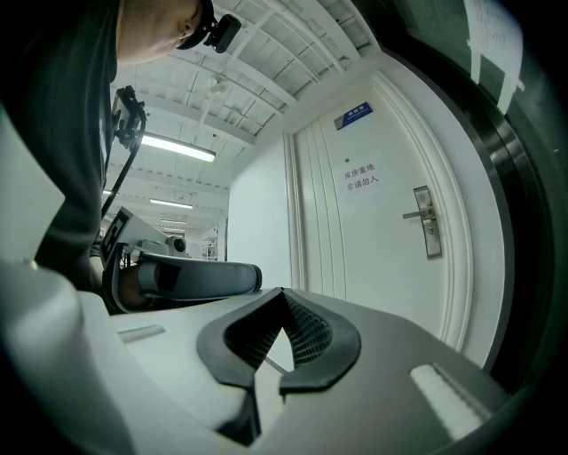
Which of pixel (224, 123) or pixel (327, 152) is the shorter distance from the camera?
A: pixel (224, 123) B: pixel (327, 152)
B
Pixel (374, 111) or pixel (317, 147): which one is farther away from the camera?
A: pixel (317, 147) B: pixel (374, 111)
A
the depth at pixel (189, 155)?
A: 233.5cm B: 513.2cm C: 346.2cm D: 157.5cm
D
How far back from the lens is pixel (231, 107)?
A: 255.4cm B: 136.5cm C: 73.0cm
B
